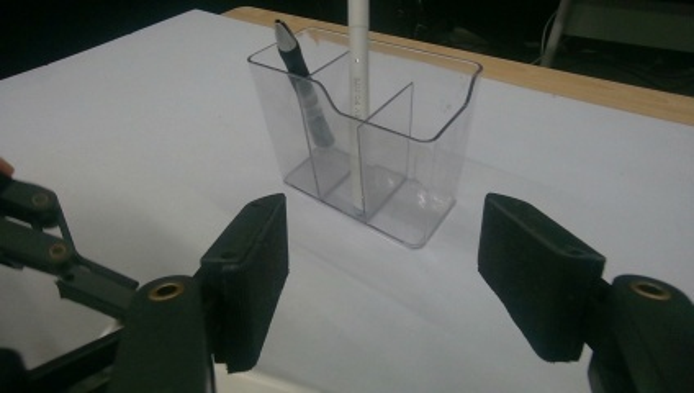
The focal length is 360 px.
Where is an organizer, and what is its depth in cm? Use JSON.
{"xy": [377, 166], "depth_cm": 20.1}
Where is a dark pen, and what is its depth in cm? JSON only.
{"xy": [287, 45], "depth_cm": 18.0}
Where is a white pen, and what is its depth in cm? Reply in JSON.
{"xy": [360, 51], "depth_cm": 21.7}
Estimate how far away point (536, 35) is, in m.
1.75
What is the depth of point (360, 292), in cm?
21.1
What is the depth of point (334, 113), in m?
0.20
